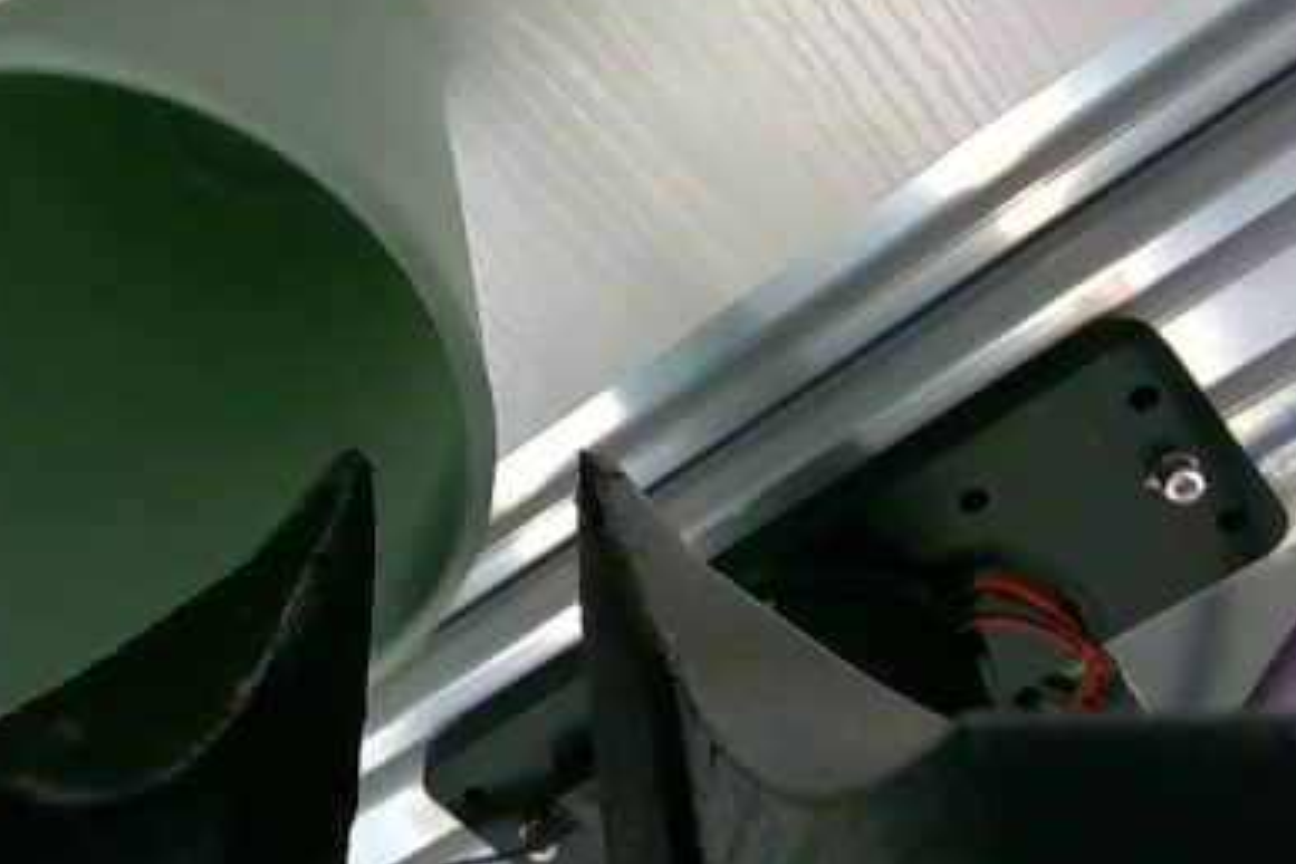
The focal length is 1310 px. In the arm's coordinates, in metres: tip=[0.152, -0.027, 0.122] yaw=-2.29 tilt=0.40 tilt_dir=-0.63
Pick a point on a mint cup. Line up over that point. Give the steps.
Mint cup: pixel (35, 303)
Going straight down, the gripper lands at: (469, 470)
Error right in the image ≈ -0.070 m
Error up in the image ≈ -0.007 m, ignoring height (the point only appears above the landing spot because of the viewpoint)
Image right, in the arm's axes = (cos(yaw), sin(yaw)) = (cos(-2.29), sin(-2.29)) = (-0.659, -0.752)
Image up, in the arm's axes = (-sin(yaw), cos(yaw)) = (0.752, -0.659)
Move = error right × image right + error up × image up = -0.070 × (-0.659, -0.752) + (-0.007) × (0.752, -0.659) = (0.041, 0.057) m
Target = tip + move = (0.152, -0.027) + (0.041, 0.057) = (0.193, 0.030) m
Distance to move = √(0.041² + 0.057²) = 0.070 m
Lined up before the move (within 0.02 m)? 0.070 ≥ 0.02, so no
